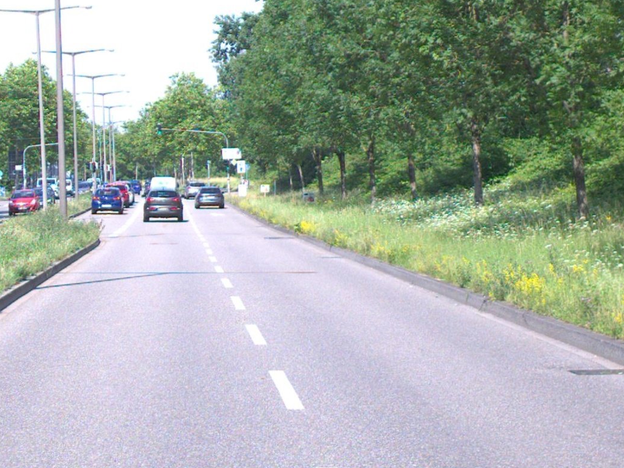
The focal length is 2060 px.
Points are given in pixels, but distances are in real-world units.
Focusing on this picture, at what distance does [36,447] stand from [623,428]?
3.81m

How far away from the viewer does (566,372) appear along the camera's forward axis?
17.5m

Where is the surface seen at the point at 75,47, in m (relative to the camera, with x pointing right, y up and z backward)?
(-7.24, 5.67, -62.73)

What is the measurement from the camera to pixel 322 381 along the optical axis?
16.2 metres

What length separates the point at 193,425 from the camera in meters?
13.2

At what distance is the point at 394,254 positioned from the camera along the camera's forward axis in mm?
41277

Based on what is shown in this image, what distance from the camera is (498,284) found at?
27.4 meters

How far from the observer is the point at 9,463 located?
11289mm

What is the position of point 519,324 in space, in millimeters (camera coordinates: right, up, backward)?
(2312, -1003, -23142)

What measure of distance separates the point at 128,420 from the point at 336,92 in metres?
56.5

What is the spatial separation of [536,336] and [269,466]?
10274 mm

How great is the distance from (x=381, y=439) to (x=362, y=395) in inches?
99.2

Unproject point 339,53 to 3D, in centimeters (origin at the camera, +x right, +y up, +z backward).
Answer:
(93, 611, -7023)

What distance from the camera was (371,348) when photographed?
1957cm

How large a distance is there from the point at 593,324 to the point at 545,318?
201cm

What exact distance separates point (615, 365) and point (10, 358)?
526 cm

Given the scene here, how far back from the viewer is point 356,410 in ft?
46.3

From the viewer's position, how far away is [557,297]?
75.8 ft
